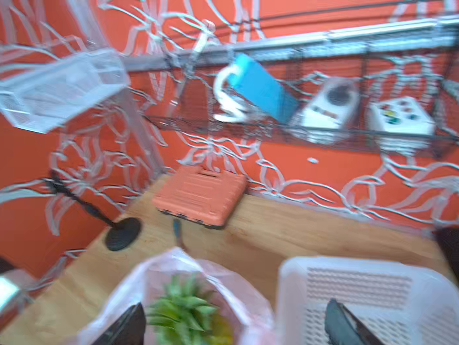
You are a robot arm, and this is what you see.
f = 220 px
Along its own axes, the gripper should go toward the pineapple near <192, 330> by 2.3 inches left and 7.5 inches down.
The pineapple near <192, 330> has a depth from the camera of 11.2 inches.
